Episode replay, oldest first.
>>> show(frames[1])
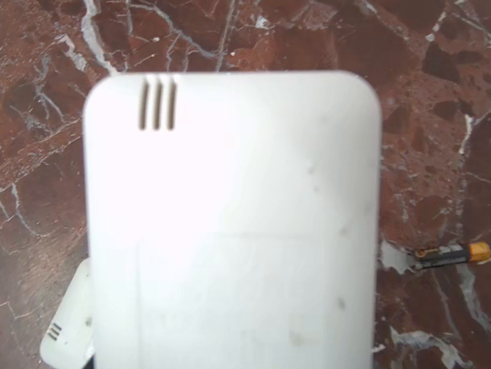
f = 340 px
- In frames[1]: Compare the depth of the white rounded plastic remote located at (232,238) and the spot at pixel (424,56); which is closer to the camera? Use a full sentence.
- Checking the white rounded plastic remote located at (232,238) against the spot at pixel (424,56), the one with less depth is the white rounded plastic remote located at (232,238).
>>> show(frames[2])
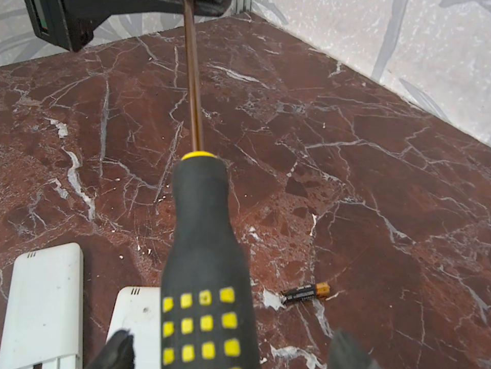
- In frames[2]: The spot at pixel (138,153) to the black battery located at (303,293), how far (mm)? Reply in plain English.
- Straight-line distance, the spot at pixel (138,153) to the black battery located at (303,293): 246 millimetres.
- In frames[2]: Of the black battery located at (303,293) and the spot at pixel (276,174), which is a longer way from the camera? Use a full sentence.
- Comparing how far the black battery located at (303,293) and the spot at pixel (276,174) are from the camera, the farther is the spot at pixel (276,174).
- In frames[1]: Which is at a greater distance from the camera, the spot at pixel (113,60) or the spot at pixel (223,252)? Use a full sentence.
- Seen from the camera, of the spot at pixel (113,60) and the spot at pixel (223,252) the further one is the spot at pixel (113,60).
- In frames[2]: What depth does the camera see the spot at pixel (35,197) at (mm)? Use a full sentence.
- The range from the camera to the spot at pixel (35,197) is 363 millimetres.
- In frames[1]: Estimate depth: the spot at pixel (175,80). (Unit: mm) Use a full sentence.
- The range from the camera to the spot at pixel (175,80) is 65 millimetres.
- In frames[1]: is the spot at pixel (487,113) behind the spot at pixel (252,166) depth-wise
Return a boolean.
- true
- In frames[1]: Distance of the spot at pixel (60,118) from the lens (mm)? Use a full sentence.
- Judging by eye, the spot at pixel (60,118) is 230 millimetres from the camera.
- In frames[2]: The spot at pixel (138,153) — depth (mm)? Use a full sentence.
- In camera coordinates, the spot at pixel (138,153) has a depth of 420 millimetres.
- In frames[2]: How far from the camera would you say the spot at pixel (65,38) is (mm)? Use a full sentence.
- From the lens, the spot at pixel (65,38) is about 175 millimetres away.
